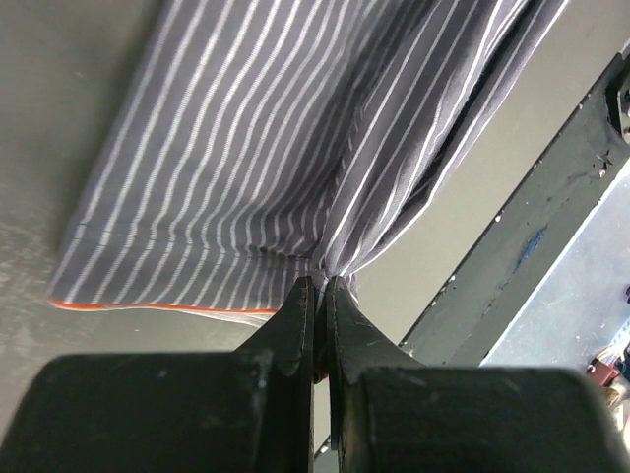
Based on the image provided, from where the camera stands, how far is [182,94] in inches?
5.00

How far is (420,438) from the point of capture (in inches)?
1.17

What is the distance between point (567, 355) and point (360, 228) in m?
0.472

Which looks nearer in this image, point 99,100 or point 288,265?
point 99,100

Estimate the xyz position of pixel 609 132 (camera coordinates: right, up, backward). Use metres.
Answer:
(0.236, 0.085, -0.309)

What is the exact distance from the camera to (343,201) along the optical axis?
140 mm

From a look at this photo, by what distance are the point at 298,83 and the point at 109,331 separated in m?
0.121

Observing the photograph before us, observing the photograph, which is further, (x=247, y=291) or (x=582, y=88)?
(x=582, y=88)

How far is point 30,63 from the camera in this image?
106mm

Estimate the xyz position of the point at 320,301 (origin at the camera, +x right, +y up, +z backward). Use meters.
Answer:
(0.000, -0.019, -0.117)

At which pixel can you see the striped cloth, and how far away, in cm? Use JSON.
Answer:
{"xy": [266, 158], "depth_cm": 15.4}

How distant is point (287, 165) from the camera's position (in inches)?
6.28

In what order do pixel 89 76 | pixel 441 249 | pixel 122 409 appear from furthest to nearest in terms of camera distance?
1. pixel 441 249
2. pixel 89 76
3. pixel 122 409

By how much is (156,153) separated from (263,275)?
0.066 meters

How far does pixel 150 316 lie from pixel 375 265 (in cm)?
12.1

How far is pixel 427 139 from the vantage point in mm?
132

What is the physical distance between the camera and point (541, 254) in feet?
1.064

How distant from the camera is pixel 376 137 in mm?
136
